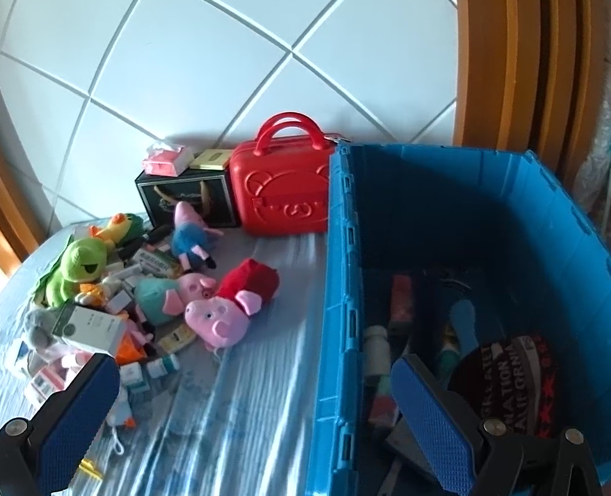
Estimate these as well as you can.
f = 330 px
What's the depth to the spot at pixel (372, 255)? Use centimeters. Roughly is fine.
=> 72 centimetres
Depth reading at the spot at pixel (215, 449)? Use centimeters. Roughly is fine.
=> 46 centimetres
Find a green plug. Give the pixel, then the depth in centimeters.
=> I can't see the green plug here.
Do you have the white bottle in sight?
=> yes
